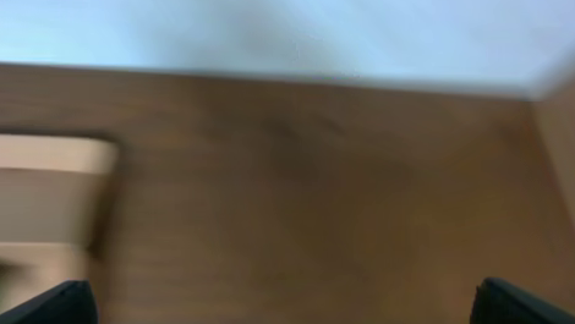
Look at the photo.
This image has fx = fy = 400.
Question: Tell which is farther away: pixel (118, 257) or pixel (469, 60).
Answer: Pixel (469, 60).

Question: does the camera sit more than 68 centimetres from pixel (288, 263)
Answer: Nope.

Question: please estimate depth for pixel (306, 15)
Roughly is fine. Write numbers in words.
Answer: Forty-seven centimetres.

